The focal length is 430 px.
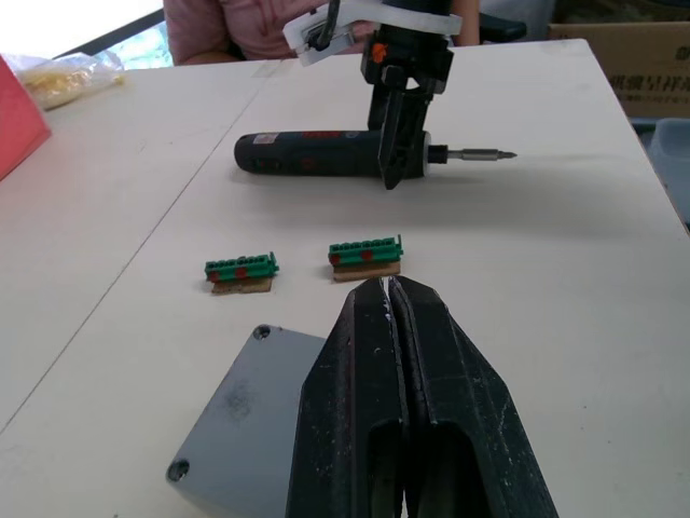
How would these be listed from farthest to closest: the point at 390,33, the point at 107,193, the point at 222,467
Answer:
the point at 107,193, the point at 390,33, the point at 222,467

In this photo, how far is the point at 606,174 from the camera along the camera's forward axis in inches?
12.94

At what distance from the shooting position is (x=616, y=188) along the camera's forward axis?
0.32 m

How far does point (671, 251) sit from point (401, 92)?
200 mm

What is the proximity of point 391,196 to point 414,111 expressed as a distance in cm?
6.8

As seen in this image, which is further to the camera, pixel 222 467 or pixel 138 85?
pixel 138 85

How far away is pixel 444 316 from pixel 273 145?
1.036 ft

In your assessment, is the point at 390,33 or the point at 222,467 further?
the point at 390,33

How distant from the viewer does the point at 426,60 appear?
10.83 inches

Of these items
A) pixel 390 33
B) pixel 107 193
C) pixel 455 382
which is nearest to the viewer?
pixel 455 382

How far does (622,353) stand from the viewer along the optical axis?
0.707 feet

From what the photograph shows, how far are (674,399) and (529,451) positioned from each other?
19.3cm

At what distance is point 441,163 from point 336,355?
0.30 metres

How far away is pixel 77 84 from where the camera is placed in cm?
58.2

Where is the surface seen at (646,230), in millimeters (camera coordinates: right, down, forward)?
(200, -18, 279)

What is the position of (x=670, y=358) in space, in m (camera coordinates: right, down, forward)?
(0.163, 0.051, 0.211)

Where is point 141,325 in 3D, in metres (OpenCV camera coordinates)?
(-0.136, 0.045, 0.280)

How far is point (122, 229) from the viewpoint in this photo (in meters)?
0.36

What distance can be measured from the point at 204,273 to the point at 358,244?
4.59 inches

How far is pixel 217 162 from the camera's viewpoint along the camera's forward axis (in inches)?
16.57

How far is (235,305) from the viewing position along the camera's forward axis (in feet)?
0.92

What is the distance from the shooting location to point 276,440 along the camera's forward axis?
0.15 meters

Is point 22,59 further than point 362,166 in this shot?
Yes
